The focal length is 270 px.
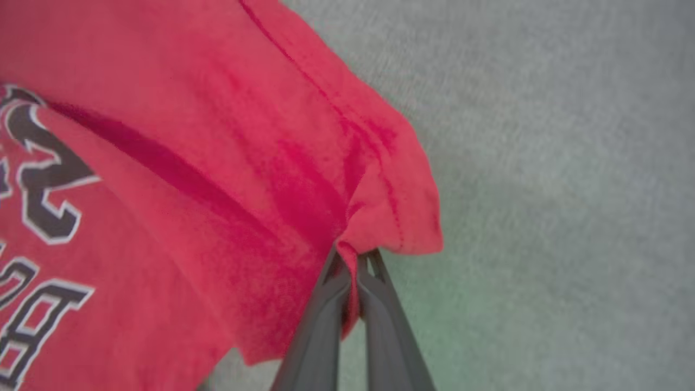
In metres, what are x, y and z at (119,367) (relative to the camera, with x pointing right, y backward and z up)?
(-0.118, -0.133, -0.091)

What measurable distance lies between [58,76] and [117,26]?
44 millimetres

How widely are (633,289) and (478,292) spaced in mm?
83

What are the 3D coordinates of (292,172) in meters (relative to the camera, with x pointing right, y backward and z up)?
(-0.026, -0.134, 0.010)

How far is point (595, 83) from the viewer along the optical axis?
0.137 meters

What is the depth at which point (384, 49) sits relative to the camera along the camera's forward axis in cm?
13.8

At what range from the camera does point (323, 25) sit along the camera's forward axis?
5.48 inches

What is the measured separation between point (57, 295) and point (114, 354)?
48 millimetres

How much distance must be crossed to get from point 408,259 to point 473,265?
0.106 ft

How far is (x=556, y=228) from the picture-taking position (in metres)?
0.132

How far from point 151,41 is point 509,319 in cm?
23.7

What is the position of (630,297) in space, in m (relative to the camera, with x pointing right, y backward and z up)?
(0.147, -0.132, -0.054)

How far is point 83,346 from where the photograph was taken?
13.6 cm

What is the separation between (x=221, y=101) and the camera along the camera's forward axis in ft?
0.452

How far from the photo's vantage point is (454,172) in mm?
134

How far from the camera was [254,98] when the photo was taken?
13.5 cm

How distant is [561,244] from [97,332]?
245mm

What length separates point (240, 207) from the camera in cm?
13.0
